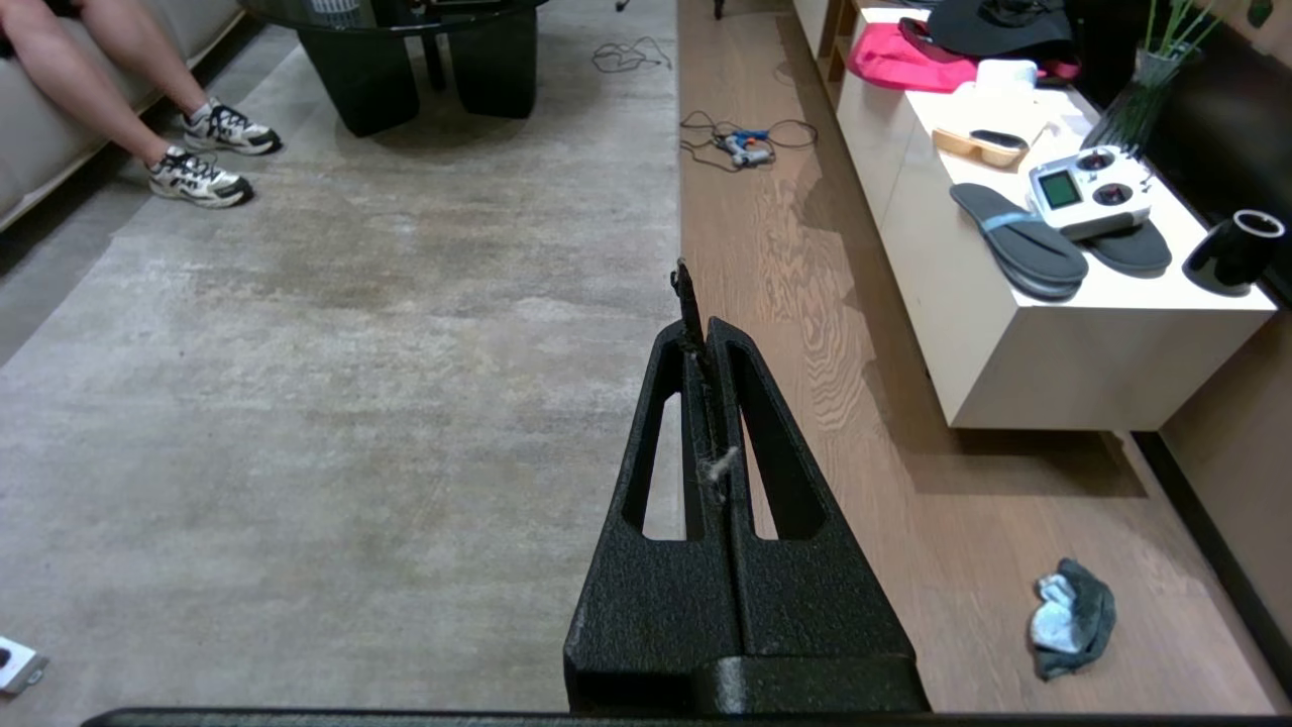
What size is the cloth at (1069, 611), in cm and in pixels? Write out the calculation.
True span ~ 17.1 cm
Endpoints: (1060, 562), (1081, 668)
Apparent span = sqrt((1081 - 1060)**2 + (668 - 562)**2) = 108 px
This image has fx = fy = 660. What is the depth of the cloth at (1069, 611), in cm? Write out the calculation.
Distance from the camera = focal length * true span / apparent span = 660 * 17.1 / 108 = 104.5 cm
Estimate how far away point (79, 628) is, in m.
1.016
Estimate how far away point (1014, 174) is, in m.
1.150
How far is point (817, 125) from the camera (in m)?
2.106
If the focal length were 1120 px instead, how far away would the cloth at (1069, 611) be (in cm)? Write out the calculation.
Distance from the camera = focal length * true span / apparent span = 1120 * 17.1 / 108 = 177.3 cm
